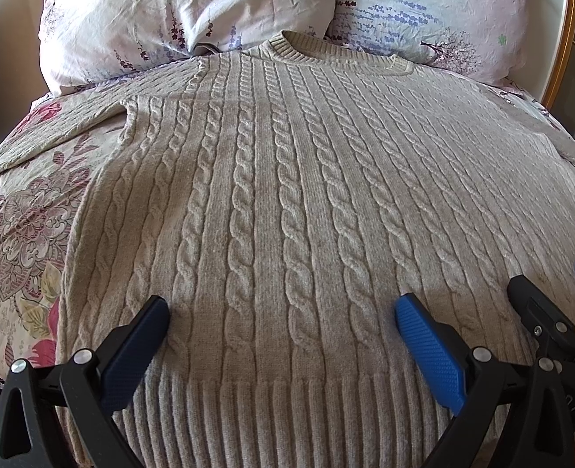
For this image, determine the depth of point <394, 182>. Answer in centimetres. About 15.8 centimetres.
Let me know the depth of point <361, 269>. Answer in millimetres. About 119 millimetres.
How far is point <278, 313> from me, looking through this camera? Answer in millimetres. About 107 millimetres.
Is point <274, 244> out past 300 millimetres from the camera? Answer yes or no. No.
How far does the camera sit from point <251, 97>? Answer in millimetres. About 228 millimetres.
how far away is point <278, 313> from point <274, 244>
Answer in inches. About 1.4 inches.
